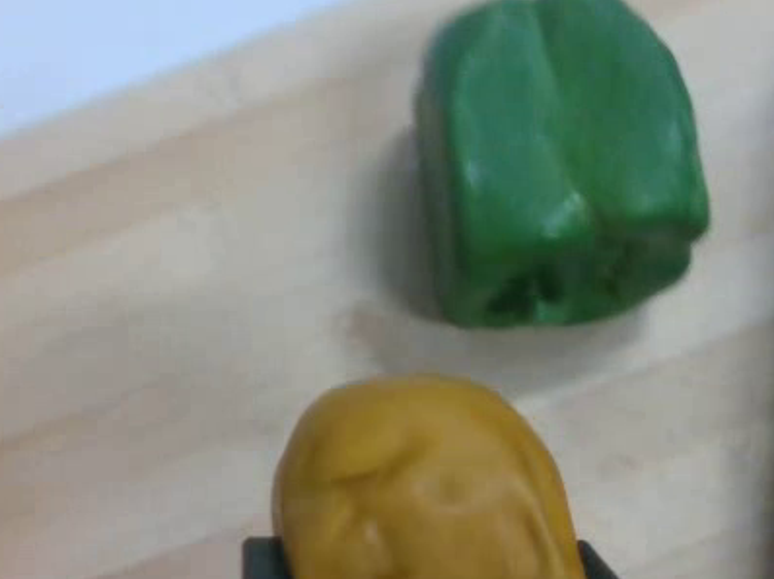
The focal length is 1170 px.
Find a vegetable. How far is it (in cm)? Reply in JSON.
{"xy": [568, 204], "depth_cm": 28.2}
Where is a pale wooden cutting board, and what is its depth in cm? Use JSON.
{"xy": [119, 292], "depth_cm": 34.9}
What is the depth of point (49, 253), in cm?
35.5
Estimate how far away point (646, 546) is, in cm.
31.7
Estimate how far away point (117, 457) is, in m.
0.335
